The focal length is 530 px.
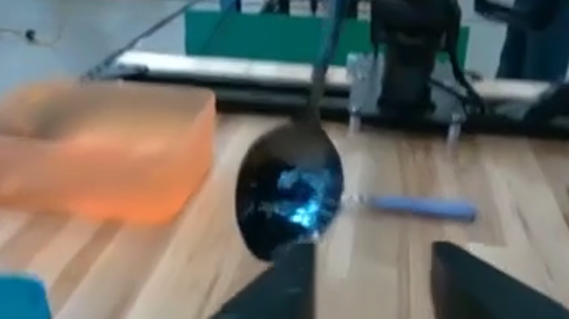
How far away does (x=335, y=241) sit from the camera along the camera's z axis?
40.5cm

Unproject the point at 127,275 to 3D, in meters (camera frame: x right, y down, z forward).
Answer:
(-0.107, 0.080, 0.373)

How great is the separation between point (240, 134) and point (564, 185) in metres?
0.324

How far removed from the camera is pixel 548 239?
40.1 centimetres

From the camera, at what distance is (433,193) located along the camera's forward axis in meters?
0.464

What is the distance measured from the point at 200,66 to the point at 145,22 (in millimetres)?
3593

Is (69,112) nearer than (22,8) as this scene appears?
Yes

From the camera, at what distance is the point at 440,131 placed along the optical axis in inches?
22.31

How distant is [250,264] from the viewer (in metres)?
0.382

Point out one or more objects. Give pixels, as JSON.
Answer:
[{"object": "dark black spoon", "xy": [291, 197]}]

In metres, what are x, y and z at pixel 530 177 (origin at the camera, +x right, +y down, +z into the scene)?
(0.234, 0.017, 0.487)

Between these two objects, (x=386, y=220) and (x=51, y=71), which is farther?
(x=51, y=71)

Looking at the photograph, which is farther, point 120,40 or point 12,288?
point 120,40

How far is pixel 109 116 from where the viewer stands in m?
0.524

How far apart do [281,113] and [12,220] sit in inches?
11.46

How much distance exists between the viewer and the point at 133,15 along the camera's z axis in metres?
4.251

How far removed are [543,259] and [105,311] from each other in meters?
0.310

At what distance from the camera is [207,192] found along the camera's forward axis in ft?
1.531
